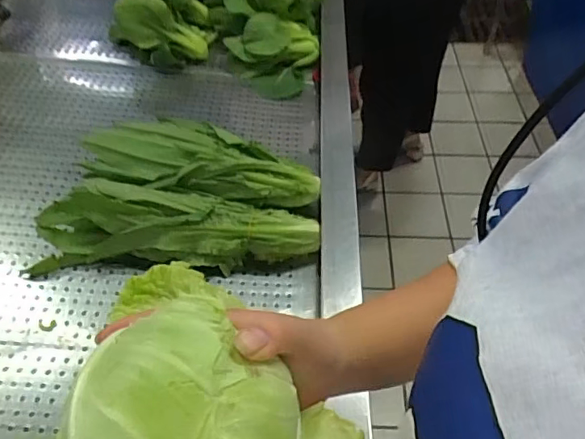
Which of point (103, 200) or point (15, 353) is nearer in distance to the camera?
point (15, 353)

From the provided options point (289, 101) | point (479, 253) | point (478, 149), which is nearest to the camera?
point (479, 253)

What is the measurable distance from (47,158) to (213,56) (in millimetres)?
315

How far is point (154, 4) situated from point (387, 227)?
0.883 metres

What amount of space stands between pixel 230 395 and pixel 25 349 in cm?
43.5

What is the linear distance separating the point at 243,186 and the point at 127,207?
0.484 feet

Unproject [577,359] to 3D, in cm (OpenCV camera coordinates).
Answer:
(10.6, 5.2, 19.3)

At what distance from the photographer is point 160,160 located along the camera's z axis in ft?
2.276

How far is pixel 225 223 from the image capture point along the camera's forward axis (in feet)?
2.120

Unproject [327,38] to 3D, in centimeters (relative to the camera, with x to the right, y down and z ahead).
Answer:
(6.8, -35.7, 101.4)

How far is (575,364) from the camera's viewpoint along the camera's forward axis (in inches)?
7.59

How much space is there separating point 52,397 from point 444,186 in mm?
1121

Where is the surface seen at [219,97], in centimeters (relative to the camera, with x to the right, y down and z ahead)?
(-12.0, -20.1, 85.1)

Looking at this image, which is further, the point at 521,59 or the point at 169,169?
the point at 521,59

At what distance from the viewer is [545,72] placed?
163.1 centimetres

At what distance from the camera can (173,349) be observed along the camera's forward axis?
244 mm

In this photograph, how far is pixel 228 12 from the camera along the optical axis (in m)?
0.857

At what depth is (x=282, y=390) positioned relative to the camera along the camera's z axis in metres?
0.258

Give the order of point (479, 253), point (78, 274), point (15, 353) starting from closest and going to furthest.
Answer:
point (479, 253), point (15, 353), point (78, 274)

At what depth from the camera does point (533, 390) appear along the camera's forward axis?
7.77 inches

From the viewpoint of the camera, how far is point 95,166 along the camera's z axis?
2.260 feet

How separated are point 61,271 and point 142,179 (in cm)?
15.1
